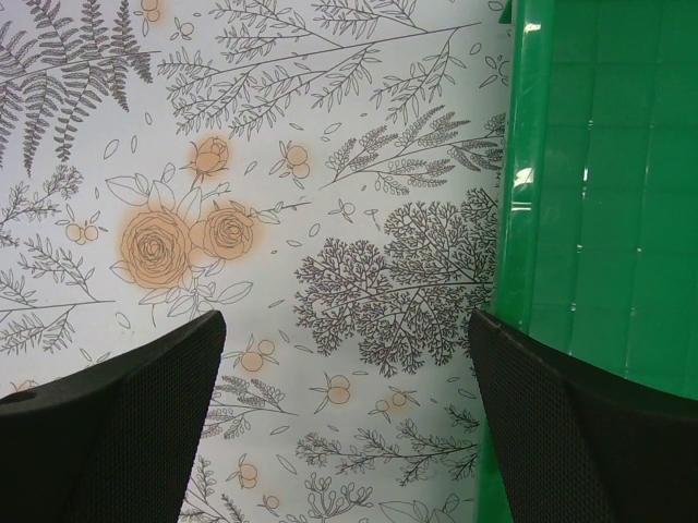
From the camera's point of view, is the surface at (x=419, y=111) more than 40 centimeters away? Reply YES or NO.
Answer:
NO
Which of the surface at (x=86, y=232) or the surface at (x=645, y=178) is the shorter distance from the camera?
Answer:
surface at (x=645, y=178)
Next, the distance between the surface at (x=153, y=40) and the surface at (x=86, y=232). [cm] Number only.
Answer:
11
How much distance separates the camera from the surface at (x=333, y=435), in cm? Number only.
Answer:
22
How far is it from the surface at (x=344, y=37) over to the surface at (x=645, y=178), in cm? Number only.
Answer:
15
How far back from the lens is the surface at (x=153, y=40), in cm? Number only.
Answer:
22
